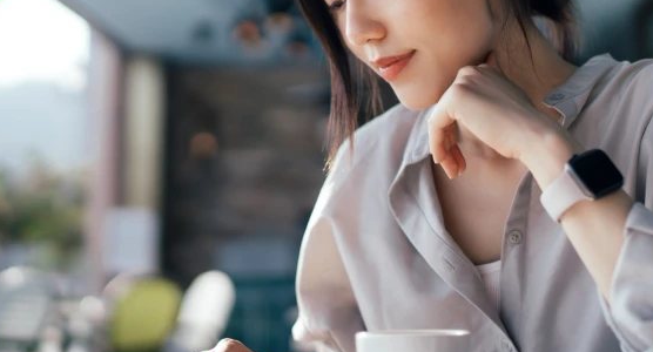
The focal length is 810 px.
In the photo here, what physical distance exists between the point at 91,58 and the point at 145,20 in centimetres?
60

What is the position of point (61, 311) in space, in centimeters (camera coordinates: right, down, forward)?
(-112, 58, 345)

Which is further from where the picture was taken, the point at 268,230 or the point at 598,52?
the point at 268,230

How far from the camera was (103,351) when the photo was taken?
3231mm

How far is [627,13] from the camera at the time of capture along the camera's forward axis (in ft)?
4.27

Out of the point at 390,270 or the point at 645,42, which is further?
the point at 645,42

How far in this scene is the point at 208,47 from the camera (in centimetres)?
649

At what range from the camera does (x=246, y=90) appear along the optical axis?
22.0 ft

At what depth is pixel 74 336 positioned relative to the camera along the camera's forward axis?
3072 mm

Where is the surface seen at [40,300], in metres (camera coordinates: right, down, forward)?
(-1.21, 0.53, 3.44)

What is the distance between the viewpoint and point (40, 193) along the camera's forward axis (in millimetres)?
6154

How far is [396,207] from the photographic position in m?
0.82

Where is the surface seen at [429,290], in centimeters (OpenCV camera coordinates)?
(10, 11, 79)

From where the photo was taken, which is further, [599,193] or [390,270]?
[390,270]

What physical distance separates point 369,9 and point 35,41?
71cm

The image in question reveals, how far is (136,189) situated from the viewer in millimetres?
6500

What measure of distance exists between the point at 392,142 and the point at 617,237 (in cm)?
39

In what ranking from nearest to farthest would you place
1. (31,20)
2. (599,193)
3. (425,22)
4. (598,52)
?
(599,193), (425,22), (31,20), (598,52)

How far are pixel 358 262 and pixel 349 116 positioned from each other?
0.54 ft

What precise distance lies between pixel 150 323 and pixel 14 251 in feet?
10.5

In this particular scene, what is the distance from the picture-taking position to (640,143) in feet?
2.31

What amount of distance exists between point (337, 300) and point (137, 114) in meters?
5.91

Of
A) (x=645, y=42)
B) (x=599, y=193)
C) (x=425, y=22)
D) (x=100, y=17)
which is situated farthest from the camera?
(x=100, y=17)
